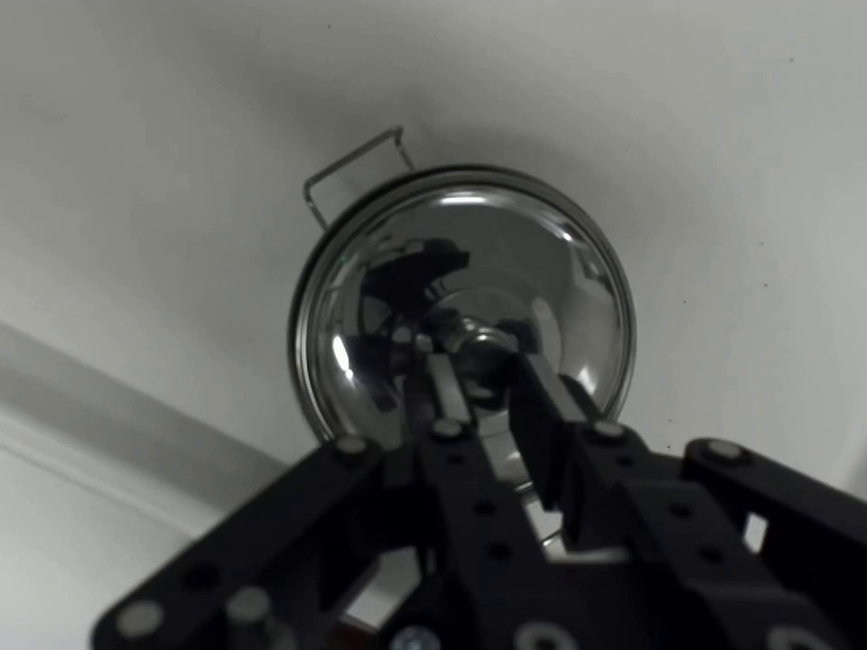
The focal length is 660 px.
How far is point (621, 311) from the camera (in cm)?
19.2
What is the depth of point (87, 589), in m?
0.222
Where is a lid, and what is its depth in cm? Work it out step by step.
Location: (464, 258)
Edge pixels: (302, 276), (632, 358)
Size in the image = √((632 - 302)² + (358 - 276)²) = 340 px
Physical size ≈ 9.9 cm
Depth = focal length · physical size / size in the image = 660 · 9.9 / 340 = 19.2 cm
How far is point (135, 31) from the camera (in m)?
0.208
